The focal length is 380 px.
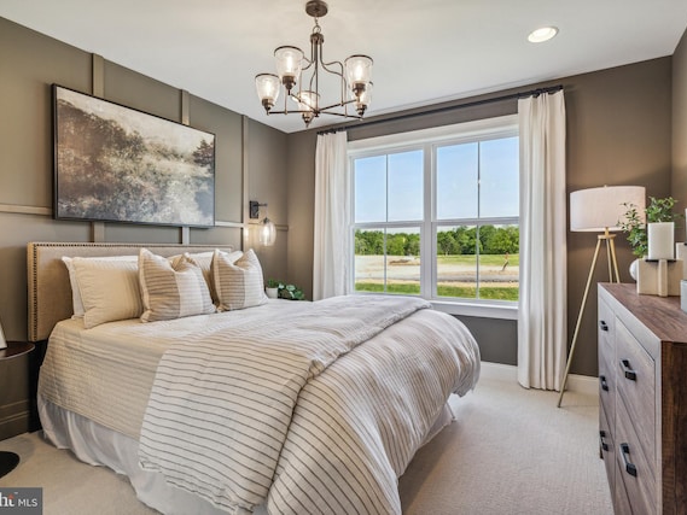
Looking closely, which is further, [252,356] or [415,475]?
[415,475]

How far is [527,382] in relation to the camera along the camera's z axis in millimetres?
3271

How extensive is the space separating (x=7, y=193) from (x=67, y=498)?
1844mm

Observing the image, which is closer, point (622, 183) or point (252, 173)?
point (622, 183)

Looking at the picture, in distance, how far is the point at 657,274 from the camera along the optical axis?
5.35 ft

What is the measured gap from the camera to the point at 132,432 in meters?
1.85

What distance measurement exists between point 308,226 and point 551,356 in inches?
114

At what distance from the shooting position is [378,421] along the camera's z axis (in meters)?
1.46

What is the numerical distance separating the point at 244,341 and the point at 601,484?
196 cm

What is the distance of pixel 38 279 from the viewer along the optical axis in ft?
7.91

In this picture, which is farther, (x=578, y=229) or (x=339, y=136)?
(x=339, y=136)

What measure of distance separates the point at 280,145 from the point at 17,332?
3.18 m

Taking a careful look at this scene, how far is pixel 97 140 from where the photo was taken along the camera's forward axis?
2.78 m

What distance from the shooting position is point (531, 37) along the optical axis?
2.60 m

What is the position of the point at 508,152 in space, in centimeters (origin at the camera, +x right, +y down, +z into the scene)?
(158, -101, 359)

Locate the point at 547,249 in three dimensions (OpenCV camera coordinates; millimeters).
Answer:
(1748, -72, 3206)

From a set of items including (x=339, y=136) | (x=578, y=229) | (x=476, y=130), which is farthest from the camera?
(x=339, y=136)

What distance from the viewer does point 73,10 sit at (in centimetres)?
228

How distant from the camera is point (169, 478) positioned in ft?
4.84

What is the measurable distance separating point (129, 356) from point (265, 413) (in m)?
1.00

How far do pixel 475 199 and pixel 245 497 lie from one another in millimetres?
3311

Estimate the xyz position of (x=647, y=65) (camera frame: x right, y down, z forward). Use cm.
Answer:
(238, -150, 292)

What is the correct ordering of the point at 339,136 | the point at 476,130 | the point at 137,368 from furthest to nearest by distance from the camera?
1. the point at 339,136
2. the point at 476,130
3. the point at 137,368
